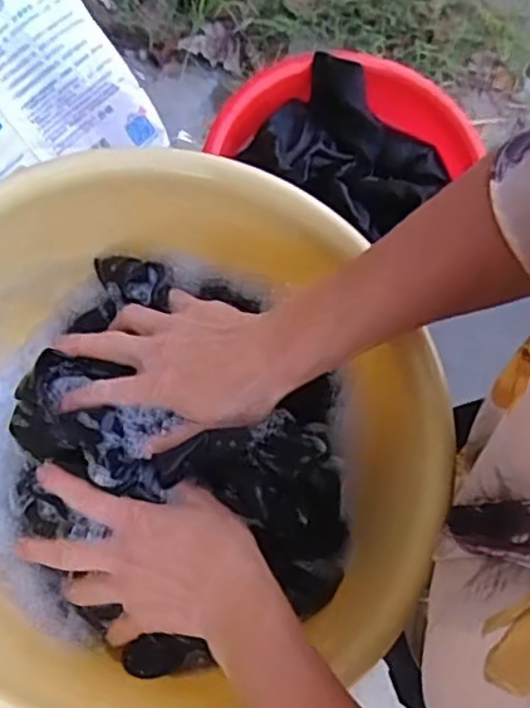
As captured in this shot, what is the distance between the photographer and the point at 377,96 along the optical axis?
34.76 inches

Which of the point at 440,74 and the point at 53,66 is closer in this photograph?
the point at 53,66

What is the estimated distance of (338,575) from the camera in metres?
0.483

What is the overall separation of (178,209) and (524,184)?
23.1 cm

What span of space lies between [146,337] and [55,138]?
0.584 meters

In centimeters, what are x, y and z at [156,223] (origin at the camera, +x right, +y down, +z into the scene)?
(-8.0, -9.3, 52.5)

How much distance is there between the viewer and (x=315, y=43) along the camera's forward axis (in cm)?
165.5

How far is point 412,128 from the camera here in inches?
35.66

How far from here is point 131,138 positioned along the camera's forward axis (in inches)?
39.13

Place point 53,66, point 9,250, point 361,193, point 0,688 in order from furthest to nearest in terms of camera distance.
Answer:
point 53,66
point 361,193
point 9,250
point 0,688

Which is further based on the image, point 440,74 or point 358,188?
point 440,74

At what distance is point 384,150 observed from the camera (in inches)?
35.76

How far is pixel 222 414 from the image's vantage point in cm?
44.9

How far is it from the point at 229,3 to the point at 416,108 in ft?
2.945

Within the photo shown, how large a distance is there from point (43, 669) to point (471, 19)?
1741mm

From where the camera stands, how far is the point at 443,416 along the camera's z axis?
17.88 inches

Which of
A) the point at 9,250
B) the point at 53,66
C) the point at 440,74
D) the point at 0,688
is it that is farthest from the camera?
the point at 440,74

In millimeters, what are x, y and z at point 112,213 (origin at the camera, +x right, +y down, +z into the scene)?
(-111, -99, 516)

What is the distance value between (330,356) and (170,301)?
141mm

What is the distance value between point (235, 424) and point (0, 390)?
0.662 ft

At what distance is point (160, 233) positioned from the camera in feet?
1.748

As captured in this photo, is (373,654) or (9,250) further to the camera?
(9,250)

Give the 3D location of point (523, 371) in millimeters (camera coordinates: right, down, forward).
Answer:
(122, 10, 350)
